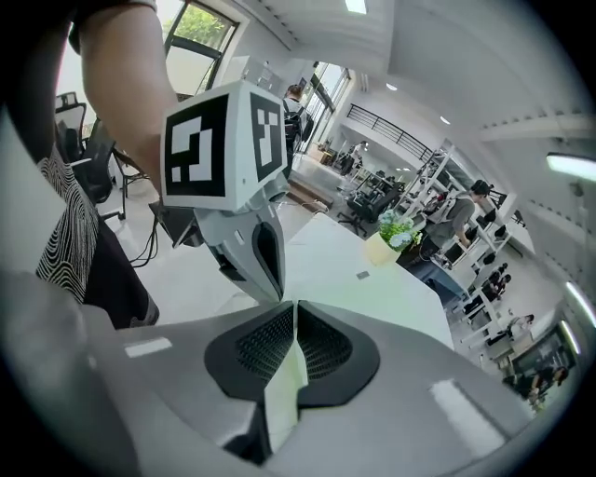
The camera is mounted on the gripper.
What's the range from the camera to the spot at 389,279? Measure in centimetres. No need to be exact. 41 centimetres
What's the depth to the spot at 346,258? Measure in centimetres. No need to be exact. 40 centimetres
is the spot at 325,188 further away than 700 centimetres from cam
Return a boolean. False
